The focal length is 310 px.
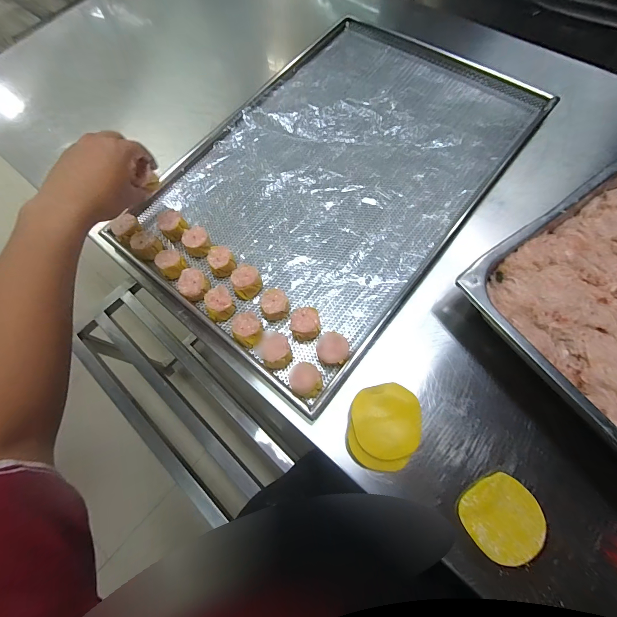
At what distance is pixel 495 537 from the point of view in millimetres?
316

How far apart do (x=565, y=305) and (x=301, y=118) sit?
1.556 feet

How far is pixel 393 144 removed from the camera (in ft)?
1.67

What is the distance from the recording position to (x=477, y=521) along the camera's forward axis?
322 mm

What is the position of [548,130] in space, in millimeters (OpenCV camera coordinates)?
(392, -291, 509)

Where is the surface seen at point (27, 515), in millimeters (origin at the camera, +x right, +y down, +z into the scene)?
(-181, 133, 200)

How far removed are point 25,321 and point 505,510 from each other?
0.49 meters

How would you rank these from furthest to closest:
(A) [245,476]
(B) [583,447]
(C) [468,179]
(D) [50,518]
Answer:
(A) [245,476] → (C) [468,179] → (B) [583,447] → (D) [50,518]

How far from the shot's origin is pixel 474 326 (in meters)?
0.41

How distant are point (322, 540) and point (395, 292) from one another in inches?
15.92

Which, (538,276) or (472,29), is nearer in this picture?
(538,276)

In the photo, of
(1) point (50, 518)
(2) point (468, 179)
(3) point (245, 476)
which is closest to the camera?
(1) point (50, 518)

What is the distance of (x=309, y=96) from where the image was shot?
54.6 centimetres

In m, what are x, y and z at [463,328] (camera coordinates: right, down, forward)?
(0.204, 0.026, 0.410)

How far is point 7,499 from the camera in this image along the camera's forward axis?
199 millimetres

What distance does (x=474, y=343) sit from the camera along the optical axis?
40.1 cm

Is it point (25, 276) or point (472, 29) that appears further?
point (472, 29)

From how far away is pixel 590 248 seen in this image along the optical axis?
0.37 meters

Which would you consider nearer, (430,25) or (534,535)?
(534,535)

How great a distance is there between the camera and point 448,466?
0.34 meters

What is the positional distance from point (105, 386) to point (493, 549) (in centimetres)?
77.3

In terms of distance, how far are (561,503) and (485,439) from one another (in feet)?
0.30

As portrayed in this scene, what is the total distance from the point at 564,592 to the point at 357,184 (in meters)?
0.53
